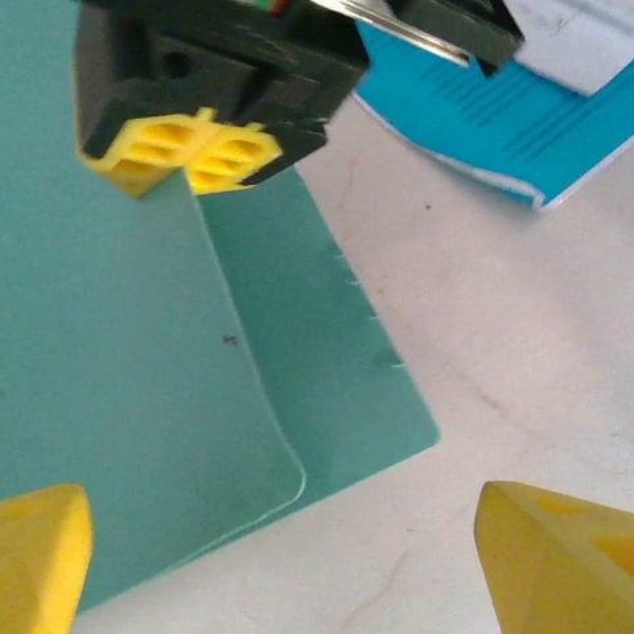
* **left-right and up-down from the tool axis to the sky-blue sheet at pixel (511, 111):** 12.8cm right / 5.1cm up.
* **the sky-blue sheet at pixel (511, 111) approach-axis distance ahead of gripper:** 23.7cm.
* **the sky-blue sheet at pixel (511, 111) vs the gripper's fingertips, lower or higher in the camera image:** Higher.
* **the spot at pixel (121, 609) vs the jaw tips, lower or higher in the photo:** Lower.
